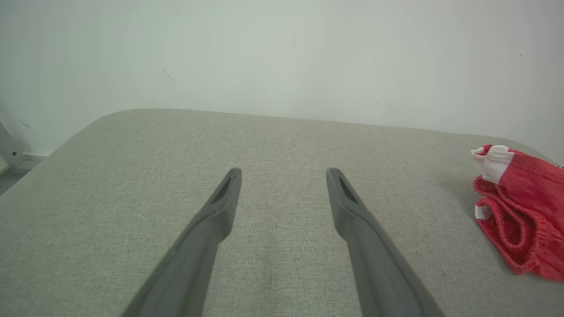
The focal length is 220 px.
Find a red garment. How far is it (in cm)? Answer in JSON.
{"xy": [520, 185], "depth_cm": 22.2}
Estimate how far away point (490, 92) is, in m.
0.614
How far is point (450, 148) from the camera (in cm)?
41.6
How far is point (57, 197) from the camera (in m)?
0.233
